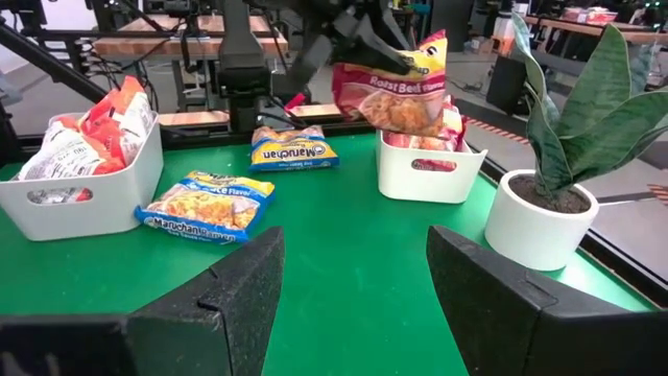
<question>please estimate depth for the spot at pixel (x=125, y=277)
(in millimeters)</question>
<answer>335 mm</answer>
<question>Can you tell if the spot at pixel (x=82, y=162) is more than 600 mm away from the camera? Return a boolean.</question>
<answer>false</answer>
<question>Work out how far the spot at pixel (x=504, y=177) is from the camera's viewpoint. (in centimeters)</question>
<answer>39 cm</answer>
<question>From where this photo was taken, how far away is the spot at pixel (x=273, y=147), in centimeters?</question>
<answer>52 cm</answer>
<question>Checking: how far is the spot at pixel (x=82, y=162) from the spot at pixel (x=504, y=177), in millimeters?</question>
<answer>453 mm</answer>
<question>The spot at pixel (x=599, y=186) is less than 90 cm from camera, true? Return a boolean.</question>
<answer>false</answer>
